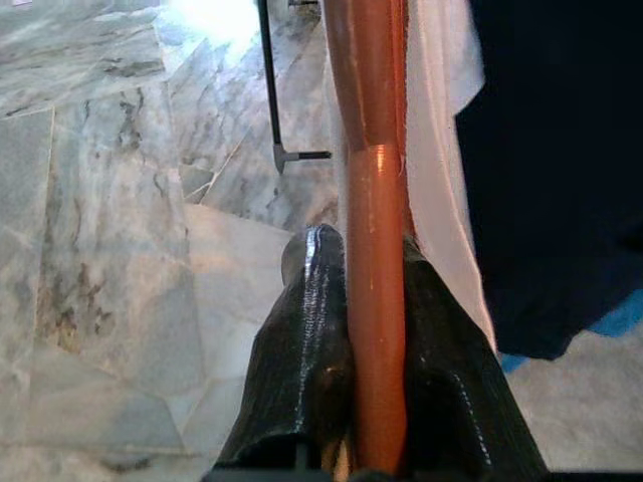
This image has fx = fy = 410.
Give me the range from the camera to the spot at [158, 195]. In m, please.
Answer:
0.936 meters.
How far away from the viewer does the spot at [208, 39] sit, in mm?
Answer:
1242 millimeters.
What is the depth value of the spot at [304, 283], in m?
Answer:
0.067 meters.
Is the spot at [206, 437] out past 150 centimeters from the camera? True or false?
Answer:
False.
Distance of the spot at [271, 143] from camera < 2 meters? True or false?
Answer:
True.
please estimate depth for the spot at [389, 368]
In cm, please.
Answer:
5.8 centimeters.
